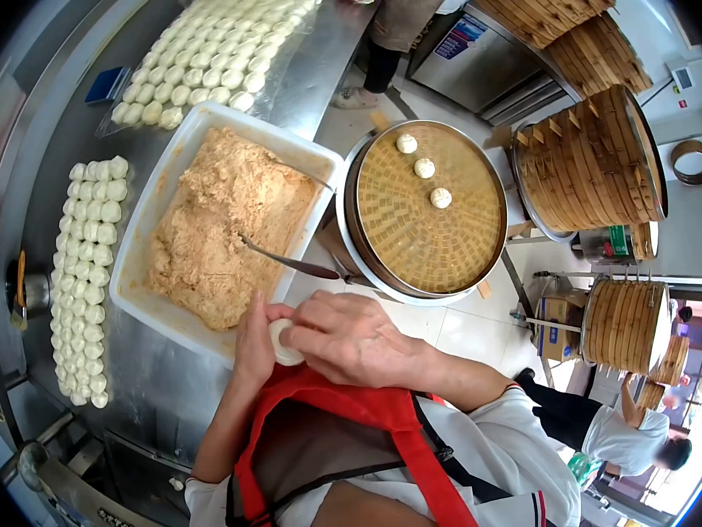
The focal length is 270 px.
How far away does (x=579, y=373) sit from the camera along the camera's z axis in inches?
71.80

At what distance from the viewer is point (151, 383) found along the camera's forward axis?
1.311 ft

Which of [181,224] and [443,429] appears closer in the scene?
[443,429]

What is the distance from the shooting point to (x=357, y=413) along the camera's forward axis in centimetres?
23.3

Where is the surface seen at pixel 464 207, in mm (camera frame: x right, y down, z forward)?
(336, -167, 739)

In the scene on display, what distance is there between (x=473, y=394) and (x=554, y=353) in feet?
5.243

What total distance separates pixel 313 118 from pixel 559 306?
5.395 ft

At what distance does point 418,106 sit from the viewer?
1.383 m

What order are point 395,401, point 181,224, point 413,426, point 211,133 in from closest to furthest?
point 413,426, point 395,401, point 181,224, point 211,133

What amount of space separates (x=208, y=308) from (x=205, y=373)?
0.541ft

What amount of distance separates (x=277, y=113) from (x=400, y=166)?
357 mm

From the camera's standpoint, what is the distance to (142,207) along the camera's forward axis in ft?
1.029

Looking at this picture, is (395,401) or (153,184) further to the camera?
(153,184)

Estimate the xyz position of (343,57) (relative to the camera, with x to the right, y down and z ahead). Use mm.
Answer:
(-20, -488, 498)

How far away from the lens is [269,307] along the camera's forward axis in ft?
0.950

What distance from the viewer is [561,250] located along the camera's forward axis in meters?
1.760

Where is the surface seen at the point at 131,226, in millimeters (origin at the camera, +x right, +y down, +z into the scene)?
(-341, -59, 311)

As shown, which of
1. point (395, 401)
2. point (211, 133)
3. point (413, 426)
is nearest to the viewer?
point (413, 426)

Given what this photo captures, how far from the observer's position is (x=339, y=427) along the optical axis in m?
0.244

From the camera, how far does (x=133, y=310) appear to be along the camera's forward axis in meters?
0.313

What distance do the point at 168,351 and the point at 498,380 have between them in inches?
22.37

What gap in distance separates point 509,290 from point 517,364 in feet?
1.945

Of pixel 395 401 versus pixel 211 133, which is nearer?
pixel 395 401
